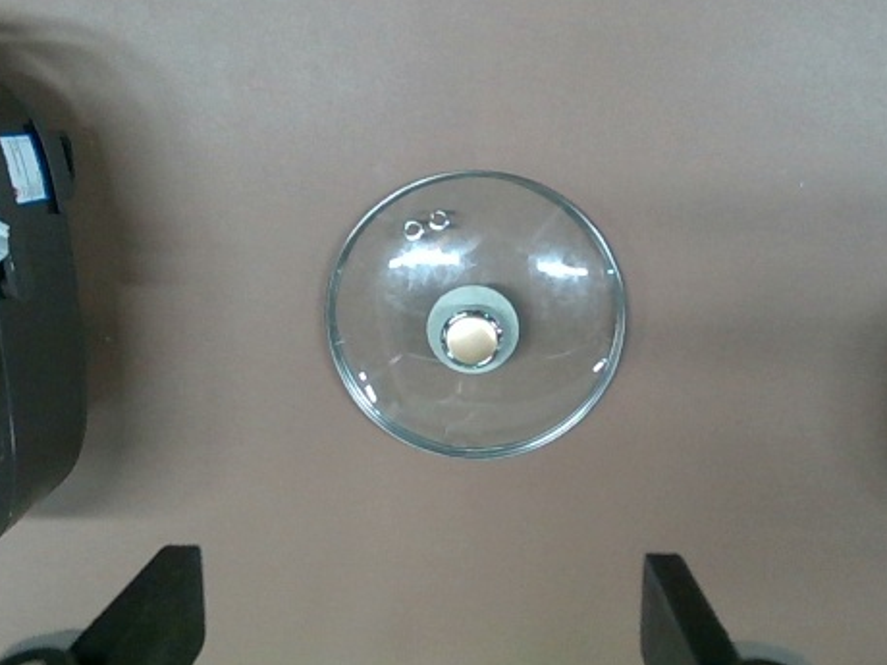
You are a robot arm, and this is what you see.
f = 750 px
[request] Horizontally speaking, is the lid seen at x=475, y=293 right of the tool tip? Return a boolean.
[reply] True
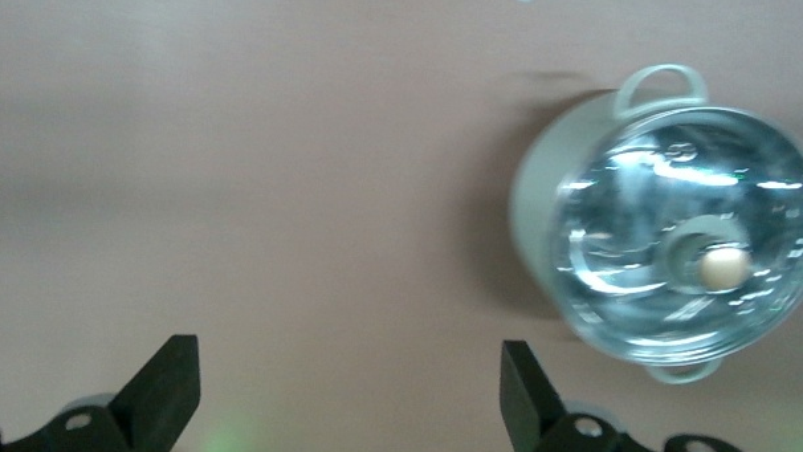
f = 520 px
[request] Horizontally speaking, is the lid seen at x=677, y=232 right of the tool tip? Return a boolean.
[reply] True
